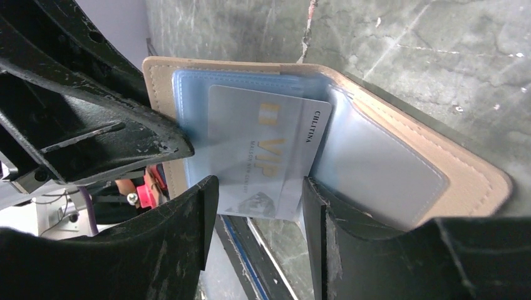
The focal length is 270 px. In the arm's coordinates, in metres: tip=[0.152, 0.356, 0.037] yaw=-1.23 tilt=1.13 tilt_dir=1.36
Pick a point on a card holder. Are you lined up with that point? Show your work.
Card holder: at (387, 150)
Where the gripper would land, going straight down: (259, 182)
Gap right in the image: about 0.057 m
Gap up in the image: about 0.034 m
Image right, in the arm's axes = (cos(yaw), sin(yaw)) = (cos(-1.23), sin(-1.23)) = (0.334, -0.942)
Image up, in the arm's axes = (-sin(yaw), cos(yaw)) = (0.942, 0.334)
Move = gap right * image right + gap up * image up = 0.057 * (0.334, -0.942) + 0.034 * (0.942, 0.334) = (0.051, -0.042) m
Goal = tip + move = (0.152, 0.356) + (0.051, -0.042) = (0.203, 0.314) m
Length of the move = sqrt(0.051^2 + (-0.042)^2) = 0.066 m
Lined up (within 0.02 m)? 0.066 >= 0.02, so no
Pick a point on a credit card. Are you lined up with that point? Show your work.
Credit card: at (253, 117)
Where the gripper would land, going straight down: (259, 182)
Gap right in the image: about 0.008 m, after correcting for the viewing angle (in raw pixels, the point is left of the landing spot)
Gap up in the image: about 0.040 m
Image right, in the arm's axes = (cos(yaw), sin(yaw)) = (cos(-1.23), sin(-1.23)) = (0.334, -0.942)
Image up, in the arm's axes = (-sin(yaw), cos(yaw)) = (0.942, 0.334)
Move = gap right * image right + gap up * image up = 0.008 * (0.334, -0.942) + 0.040 * (0.942, 0.334) = (0.040, 0.006) m
Goal = tip + move = (0.152, 0.356) + (0.040, 0.006) = (0.192, 0.362) m
Length of the move = sqrt(0.040^2 + 0.006^2) = 0.040 m
Lined up (within 0.02 m)? 0.040 >= 0.02, so no
